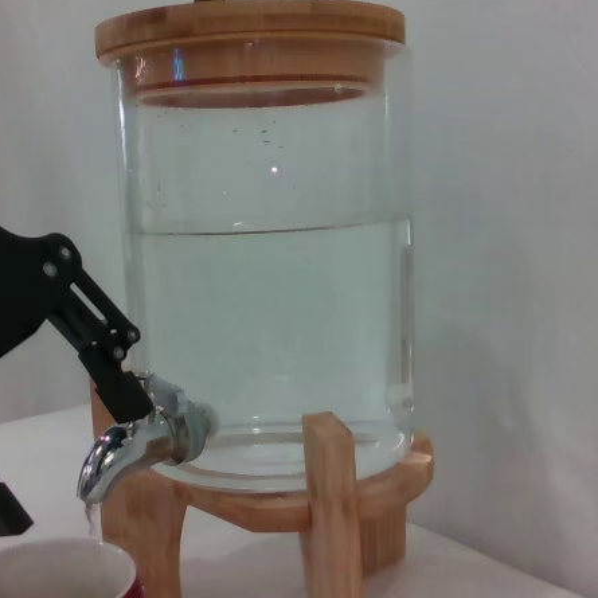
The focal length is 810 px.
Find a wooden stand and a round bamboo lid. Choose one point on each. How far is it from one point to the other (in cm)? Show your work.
Wooden stand: pixel (348, 520), depth ≈ 35.5 cm
Round bamboo lid: pixel (294, 50), depth ≈ 35.4 cm
Gap in the image plane ≈ 20.6 cm
Depth gap = 35.5 - 35.4 = 0.1 cm
Total distance = √(gap in the image plane² + depth gap²) = √(20.6² + 0.1²) = 20.6 cm
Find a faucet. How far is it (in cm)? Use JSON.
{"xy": [171, 433], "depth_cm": 38.8}
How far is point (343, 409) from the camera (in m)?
0.391
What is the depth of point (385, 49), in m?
0.379
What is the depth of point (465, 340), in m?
0.543
